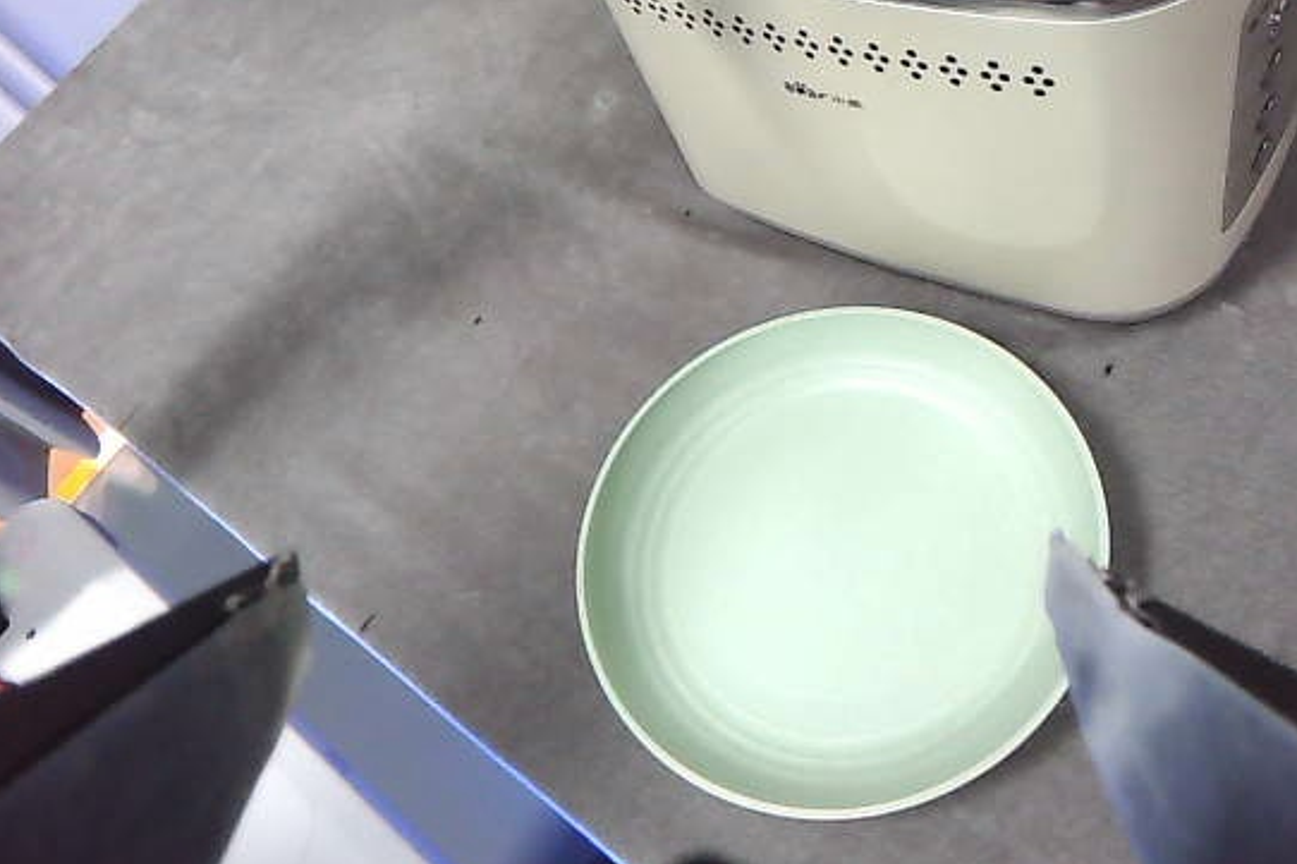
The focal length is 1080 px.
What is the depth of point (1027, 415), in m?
0.409
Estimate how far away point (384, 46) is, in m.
0.699
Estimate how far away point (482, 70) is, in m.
0.653
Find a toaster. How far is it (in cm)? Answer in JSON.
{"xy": [1030, 96], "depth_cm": 32.7}
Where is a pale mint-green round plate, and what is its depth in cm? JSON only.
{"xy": [821, 520], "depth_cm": 42.8}
